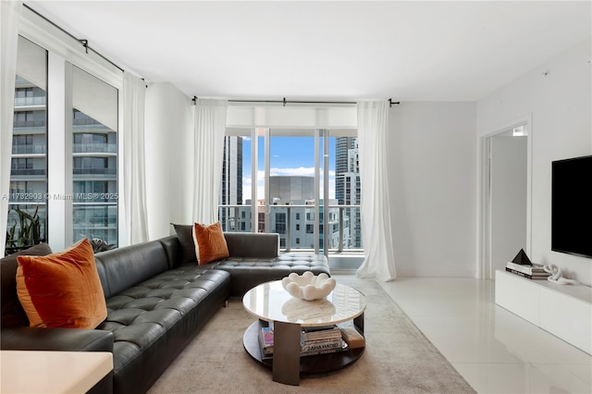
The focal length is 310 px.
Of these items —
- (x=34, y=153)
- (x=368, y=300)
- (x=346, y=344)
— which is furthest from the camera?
(x=368, y=300)

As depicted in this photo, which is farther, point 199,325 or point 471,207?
point 471,207

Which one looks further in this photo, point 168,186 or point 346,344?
point 168,186

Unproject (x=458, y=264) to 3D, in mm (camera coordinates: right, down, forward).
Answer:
(2431, 1004, 4684)

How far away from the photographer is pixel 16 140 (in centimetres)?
256

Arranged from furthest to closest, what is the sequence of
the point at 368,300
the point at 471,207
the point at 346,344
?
the point at 471,207, the point at 368,300, the point at 346,344

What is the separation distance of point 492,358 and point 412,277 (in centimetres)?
237

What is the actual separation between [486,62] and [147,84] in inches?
158

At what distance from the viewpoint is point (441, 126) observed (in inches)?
185

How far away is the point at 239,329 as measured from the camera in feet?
8.80

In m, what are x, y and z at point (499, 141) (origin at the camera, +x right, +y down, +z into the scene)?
(2.91, -0.79, 4.46)

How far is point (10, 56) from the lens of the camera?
6.64ft

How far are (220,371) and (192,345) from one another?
0.46m

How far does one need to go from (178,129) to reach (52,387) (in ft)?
13.9

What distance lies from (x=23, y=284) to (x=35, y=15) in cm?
220

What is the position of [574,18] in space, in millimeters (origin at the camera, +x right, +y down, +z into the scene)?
(2266, -1447, 2541)

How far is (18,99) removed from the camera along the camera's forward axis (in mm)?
2545

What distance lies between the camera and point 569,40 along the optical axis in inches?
113

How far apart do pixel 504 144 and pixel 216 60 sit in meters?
4.04

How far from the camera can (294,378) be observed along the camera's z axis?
6.22ft

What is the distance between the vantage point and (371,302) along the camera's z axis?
3.45 metres

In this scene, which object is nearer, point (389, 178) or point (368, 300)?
point (368, 300)

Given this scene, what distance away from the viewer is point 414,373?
81.0 inches
